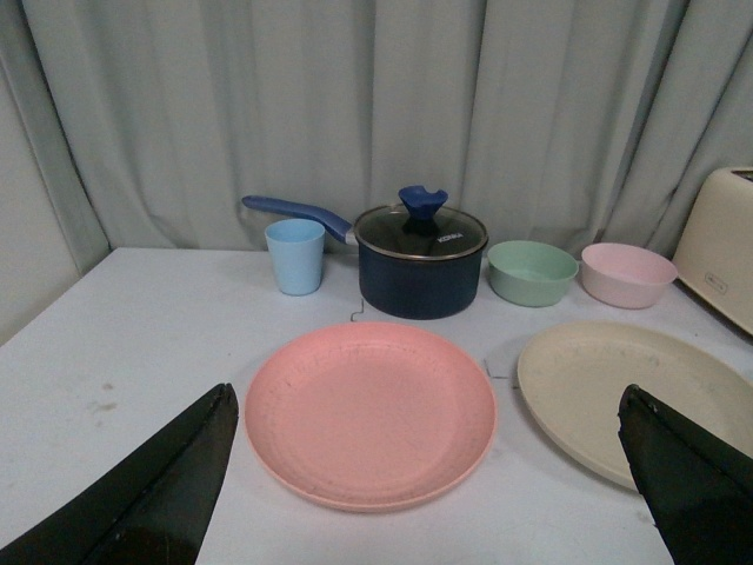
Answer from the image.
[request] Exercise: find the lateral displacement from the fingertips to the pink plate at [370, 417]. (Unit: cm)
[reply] left: 1.4 cm
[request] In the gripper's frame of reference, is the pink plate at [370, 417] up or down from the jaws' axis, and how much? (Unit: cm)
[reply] down: 25.2 cm
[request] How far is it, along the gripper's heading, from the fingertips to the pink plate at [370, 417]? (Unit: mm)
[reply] roughly 242 mm
